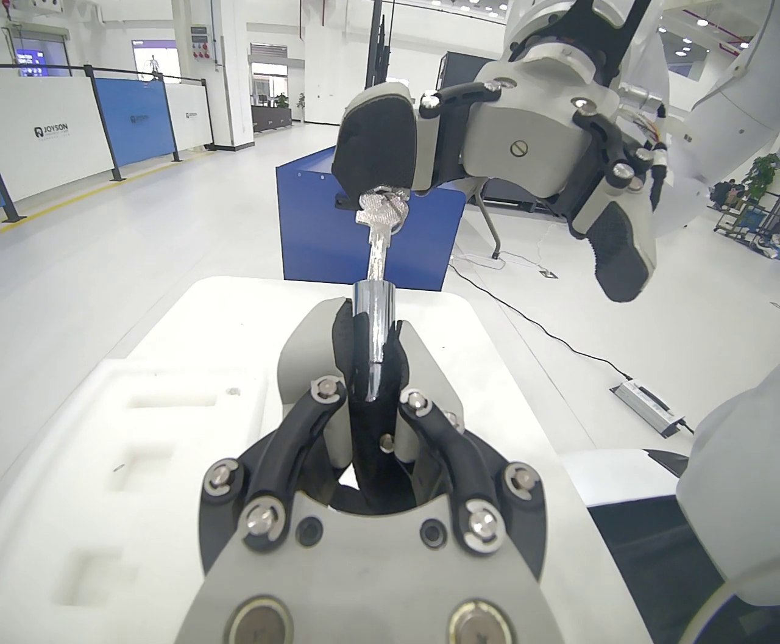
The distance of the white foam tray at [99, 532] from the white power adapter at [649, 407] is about 176.3 centimeters.
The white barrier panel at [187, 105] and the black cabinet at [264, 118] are 204.6 centimeters apart.
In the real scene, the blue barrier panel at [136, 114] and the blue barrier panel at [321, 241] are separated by 456.8 centimeters, point to point.
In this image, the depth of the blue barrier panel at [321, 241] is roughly 67.8 centimeters.
